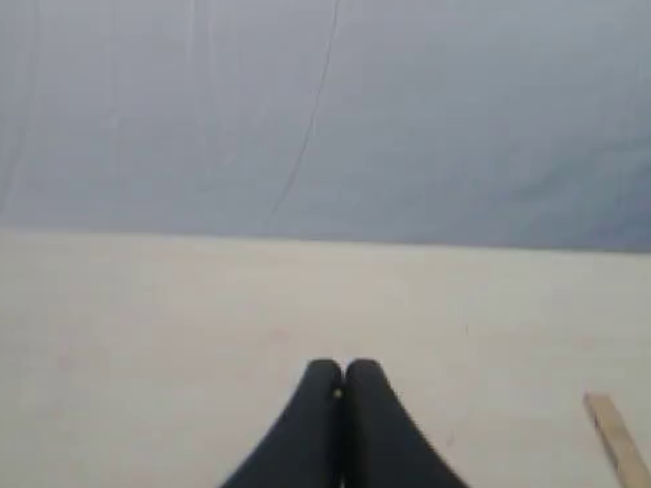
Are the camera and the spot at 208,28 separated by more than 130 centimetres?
no

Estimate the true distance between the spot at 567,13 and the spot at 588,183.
approximately 21.1 centimetres

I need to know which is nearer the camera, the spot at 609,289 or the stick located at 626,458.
the stick located at 626,458

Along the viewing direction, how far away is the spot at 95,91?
approximately 75.7 centimetres

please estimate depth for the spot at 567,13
approximately 75.0 centimetres

